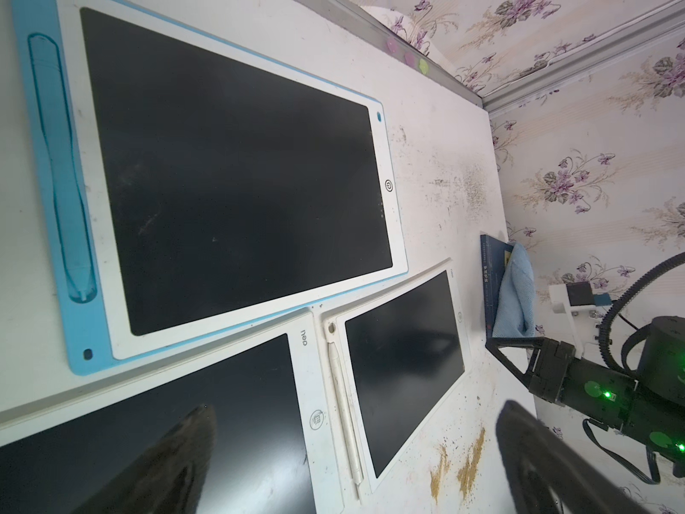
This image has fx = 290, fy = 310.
line length the spot at pixel (639, 267) to the spot at pixel (469, 165) (centimetres) = 38.9
the spot at pixel (646, 395) depth value (centimetres) = 28.5
the spot at pixel (434, 433) camera distance (centimetres) = 34.7
the spot at pixel (333, 91) vs the spot at pixel (250, 61) farther = spot at pixel (333, 91)
